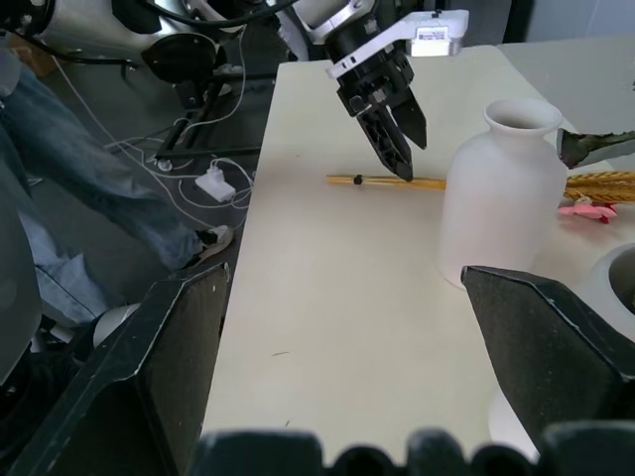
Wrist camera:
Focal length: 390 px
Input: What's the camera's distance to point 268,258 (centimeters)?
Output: 36 centimetres.
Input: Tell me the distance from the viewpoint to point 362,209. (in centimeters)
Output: 40 centimetres.
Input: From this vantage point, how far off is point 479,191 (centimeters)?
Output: 26 centimetres.
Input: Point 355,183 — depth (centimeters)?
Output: 43 centimetres.
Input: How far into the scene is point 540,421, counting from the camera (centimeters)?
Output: 7 centimetres.
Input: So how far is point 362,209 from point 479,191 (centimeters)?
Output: 15 centimetres.
